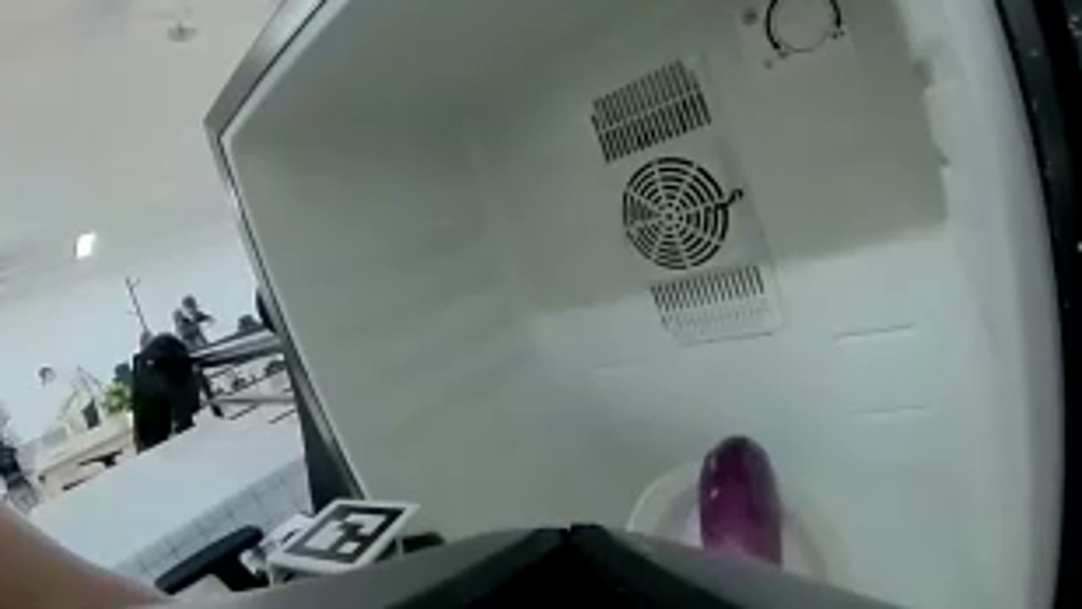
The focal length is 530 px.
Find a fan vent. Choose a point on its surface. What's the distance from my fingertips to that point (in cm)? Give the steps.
Where the fingertips would meet: pixel (544, 532), depth ≈ 10.7 cm
Fan vent: pixel (670, 204), depth ≈ 36.8 cm
Forward = object depth − fingertip depth = 36.8 − 10.7 = 26.1 cm
Right of the fingertips ≈ 7.3 cm
Down from the fingertips ≈ -10.9 cm
Straight-line distance = √(forward² + right² + down²) = √(26.1² + 7.3² + (-10.9)²) = 29.2 cm
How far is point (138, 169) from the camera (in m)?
3.341
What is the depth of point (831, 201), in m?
0.307
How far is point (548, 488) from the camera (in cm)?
48.2
